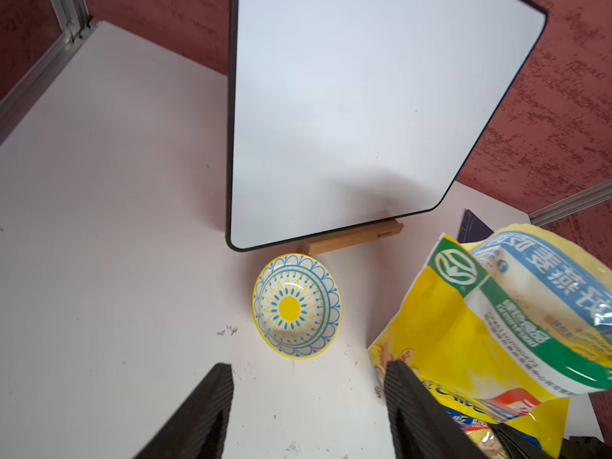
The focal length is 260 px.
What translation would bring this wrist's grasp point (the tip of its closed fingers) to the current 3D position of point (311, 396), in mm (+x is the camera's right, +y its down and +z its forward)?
(6, 156, 246)

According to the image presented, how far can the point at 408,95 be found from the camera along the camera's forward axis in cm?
29.5

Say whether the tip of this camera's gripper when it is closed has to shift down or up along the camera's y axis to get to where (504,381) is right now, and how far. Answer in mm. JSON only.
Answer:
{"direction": "down", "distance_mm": 62}

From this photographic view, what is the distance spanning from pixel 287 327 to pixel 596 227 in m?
0.864

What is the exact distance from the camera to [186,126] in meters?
0.419

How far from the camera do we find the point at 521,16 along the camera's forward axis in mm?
302

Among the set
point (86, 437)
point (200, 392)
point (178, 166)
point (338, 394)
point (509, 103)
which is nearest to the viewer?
point (200, 392)

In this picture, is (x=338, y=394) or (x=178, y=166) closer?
(x=338, y=394)

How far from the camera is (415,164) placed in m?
0.387

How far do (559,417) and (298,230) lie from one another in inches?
13.55

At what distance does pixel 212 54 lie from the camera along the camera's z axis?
1.576 feet

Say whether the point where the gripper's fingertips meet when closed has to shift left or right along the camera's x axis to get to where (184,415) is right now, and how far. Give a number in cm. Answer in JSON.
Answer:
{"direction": "left", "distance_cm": 3.4}

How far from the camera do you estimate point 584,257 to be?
194 mm

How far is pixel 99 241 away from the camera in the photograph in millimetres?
314

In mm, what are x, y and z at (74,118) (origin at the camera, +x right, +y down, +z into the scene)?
(-318, -143, 356)

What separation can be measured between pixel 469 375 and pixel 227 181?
275 millimetres

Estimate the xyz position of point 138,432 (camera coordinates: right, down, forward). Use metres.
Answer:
(-0.171, 0.194, 0.267)

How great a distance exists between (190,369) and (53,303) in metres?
0.157

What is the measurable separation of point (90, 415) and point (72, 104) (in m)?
0.371

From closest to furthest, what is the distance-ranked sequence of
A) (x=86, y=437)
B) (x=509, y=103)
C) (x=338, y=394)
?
1. (x=86, y=437)
2. (x=338, y=394)
3. (x=509, y=103)

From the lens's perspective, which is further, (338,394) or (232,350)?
(338,394)

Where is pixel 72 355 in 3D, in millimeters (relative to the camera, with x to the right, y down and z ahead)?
(-240, 121, 268)

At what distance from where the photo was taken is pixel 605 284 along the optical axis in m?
0.182

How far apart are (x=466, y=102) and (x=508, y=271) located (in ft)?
0.829

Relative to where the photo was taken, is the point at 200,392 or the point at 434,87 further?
the point at 434,87

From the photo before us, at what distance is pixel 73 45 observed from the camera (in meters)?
0.422

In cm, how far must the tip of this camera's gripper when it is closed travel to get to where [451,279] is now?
17.7
